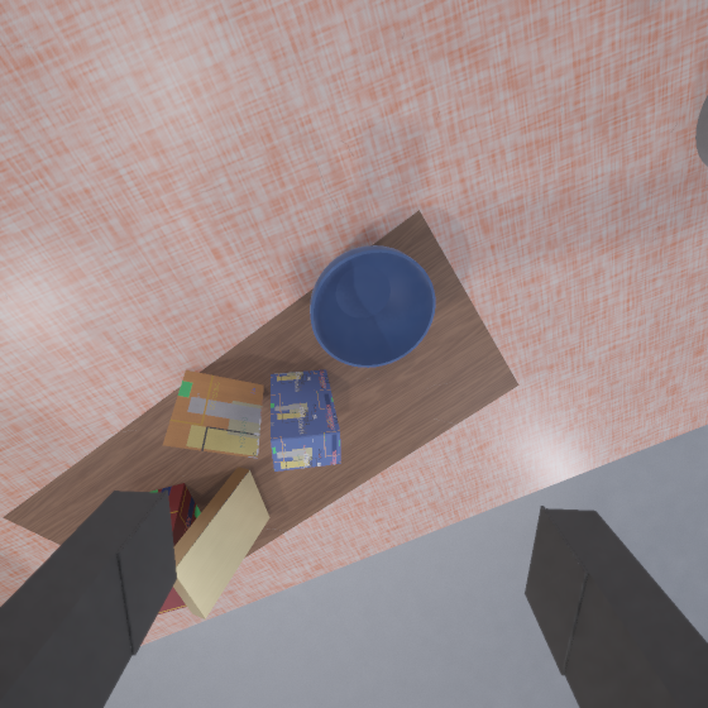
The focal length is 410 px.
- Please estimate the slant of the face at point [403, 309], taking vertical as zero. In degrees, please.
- 42°.
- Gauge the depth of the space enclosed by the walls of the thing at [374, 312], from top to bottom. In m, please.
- 0.042 m.
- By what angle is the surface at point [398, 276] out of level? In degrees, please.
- 42°.
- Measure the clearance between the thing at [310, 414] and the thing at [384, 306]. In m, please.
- 0.033 m.
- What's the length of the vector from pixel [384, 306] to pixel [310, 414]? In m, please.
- 0.110 m.
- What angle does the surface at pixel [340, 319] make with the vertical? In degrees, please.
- 52°.
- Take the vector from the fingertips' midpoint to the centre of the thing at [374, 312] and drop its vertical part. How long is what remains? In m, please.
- 0.069 m.
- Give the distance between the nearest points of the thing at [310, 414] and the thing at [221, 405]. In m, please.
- 0.007 m.
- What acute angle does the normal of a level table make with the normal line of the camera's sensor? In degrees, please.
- 31°.
